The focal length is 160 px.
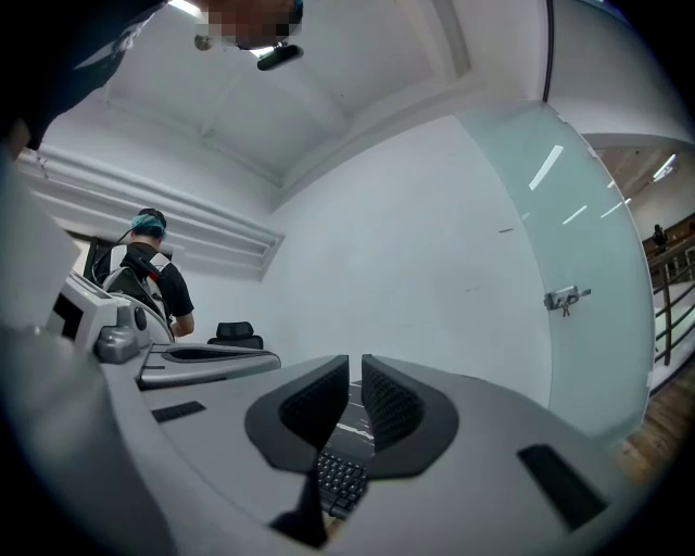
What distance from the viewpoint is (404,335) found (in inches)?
36.25

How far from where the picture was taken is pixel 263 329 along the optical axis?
5.728ft

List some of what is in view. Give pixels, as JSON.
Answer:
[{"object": "keyboard", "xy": [340, 478]}, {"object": "person", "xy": [148, 277]}]

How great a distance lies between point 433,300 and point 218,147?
2963 mm

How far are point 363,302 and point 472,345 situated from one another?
707 mm

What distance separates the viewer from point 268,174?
7.016 ft

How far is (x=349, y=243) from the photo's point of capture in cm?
124.8

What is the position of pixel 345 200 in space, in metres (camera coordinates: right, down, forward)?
(-0.047, -0.651, 1.341)

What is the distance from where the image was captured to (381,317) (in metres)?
1.019

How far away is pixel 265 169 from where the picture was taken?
2103 millimetres

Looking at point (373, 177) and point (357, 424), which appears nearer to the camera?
point (357, 424)

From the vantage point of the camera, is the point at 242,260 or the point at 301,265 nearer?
the point at 301,265

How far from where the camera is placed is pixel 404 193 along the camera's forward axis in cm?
104.9

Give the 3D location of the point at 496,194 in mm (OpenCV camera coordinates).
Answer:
(847, -471, 711)

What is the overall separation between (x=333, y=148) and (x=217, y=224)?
1.623 meters

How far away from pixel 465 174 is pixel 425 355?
1142mm

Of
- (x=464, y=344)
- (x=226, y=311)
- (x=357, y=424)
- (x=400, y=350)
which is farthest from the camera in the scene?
(x=226, y=311)

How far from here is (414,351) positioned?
871 mm
